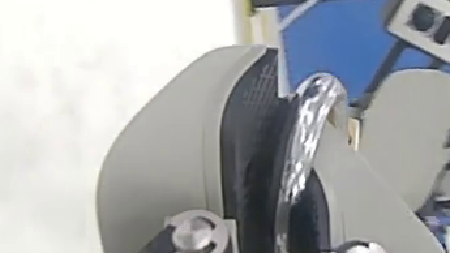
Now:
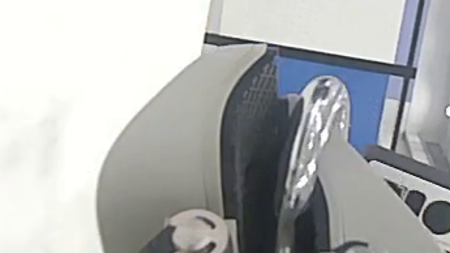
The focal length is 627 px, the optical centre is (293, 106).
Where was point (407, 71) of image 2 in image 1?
out of view
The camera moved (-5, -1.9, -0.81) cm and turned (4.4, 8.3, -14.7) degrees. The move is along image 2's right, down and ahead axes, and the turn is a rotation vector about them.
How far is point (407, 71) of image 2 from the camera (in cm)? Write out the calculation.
Match in image 1: out of view, so can't triangulate
Estimated depth ≈ 315.0 cm
